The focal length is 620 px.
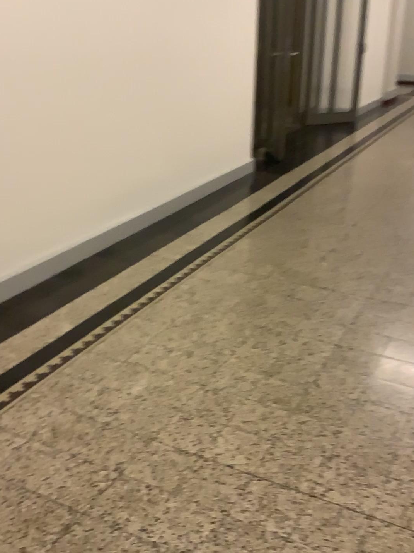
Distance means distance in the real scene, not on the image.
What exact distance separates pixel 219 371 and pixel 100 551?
104cm

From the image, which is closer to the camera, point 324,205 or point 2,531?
point 2,531

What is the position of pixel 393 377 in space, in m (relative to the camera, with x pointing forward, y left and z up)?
(2.64, -0.80, -0.43)

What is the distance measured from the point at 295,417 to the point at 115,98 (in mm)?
2328

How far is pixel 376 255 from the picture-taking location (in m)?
3.95

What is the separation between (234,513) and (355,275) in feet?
6.69

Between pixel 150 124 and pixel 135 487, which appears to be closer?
pixel 135 487

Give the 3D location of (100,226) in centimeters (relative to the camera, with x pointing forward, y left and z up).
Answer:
(392, 67, 32)

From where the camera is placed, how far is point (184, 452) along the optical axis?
219cm

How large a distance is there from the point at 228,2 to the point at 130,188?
1.76m

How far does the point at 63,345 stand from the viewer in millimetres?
2863

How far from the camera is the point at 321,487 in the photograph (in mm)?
2025

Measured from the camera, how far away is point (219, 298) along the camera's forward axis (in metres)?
3.35

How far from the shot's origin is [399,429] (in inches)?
91.0

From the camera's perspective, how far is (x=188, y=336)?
2.96m

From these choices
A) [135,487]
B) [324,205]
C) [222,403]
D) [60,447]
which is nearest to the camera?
[135,487]

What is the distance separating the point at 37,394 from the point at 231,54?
11.3 feet

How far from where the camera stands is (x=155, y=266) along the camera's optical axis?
12.3 feet

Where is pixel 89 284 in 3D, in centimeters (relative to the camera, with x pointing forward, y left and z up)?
(351, 67, -4)

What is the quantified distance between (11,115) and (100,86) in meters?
0.73

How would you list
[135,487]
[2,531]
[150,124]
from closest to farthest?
[2,531]
[135,487]
[150,124]

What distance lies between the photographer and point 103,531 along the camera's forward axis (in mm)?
1850
